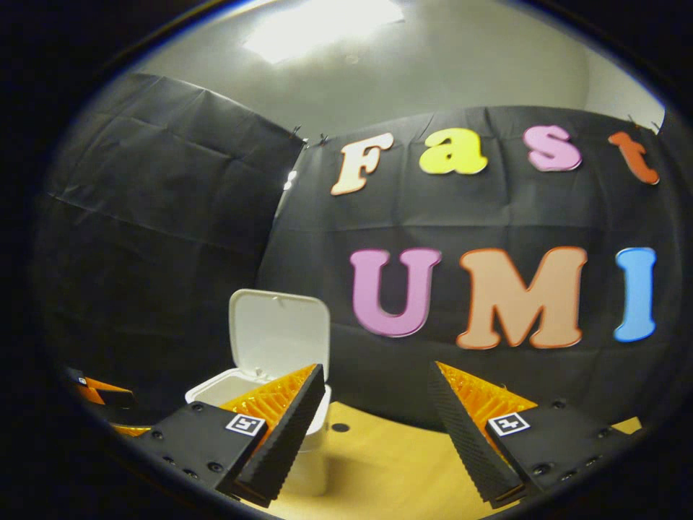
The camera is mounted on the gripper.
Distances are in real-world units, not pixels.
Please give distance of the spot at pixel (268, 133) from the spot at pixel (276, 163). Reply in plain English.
Straight-line distance, the spot at pixel (268, 133) to the spot at pixel (276, 163): 9.8 inches.
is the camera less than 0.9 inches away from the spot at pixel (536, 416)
No
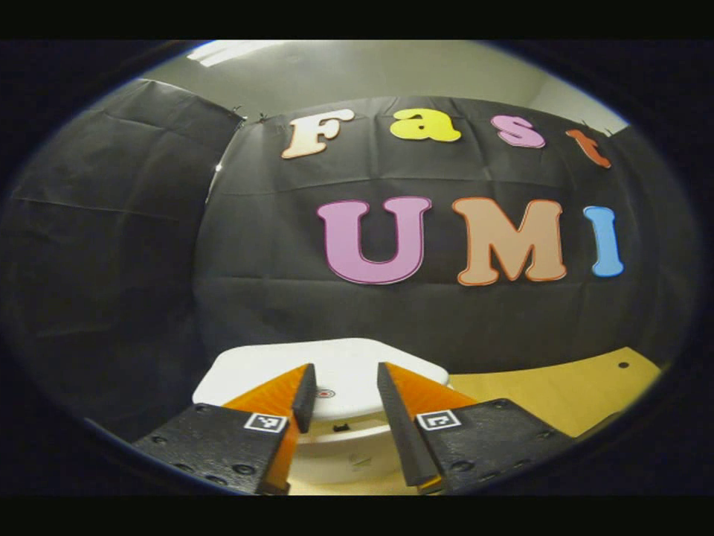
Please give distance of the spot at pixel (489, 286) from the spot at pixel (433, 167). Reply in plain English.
Straight-line distance, the spot at pixel (489, 286) to the spot at pixel (433, 167): 15.9 inches.
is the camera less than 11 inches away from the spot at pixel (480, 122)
No
